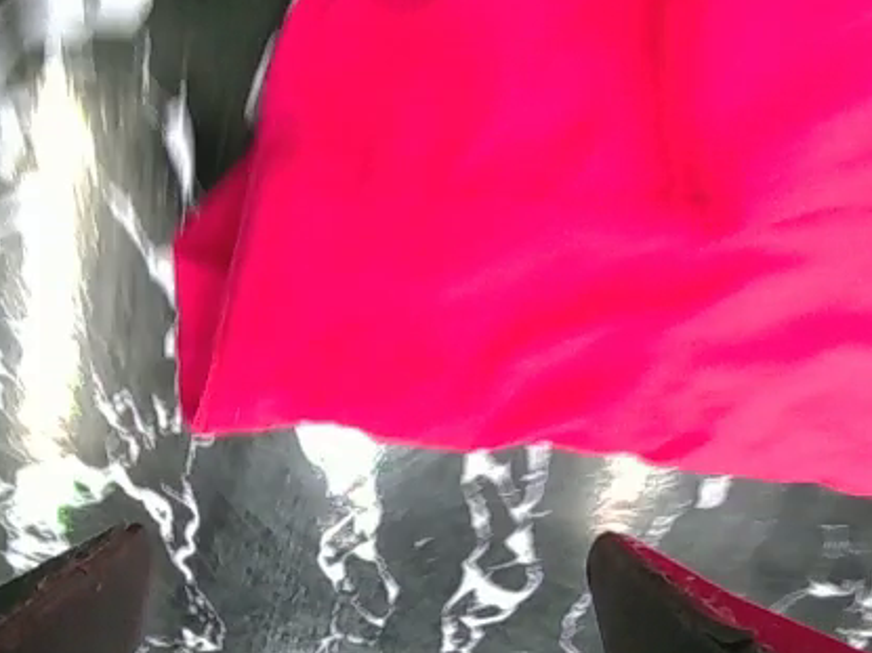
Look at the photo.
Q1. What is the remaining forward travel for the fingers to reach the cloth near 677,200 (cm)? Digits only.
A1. 10.6

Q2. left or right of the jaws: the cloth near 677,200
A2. right

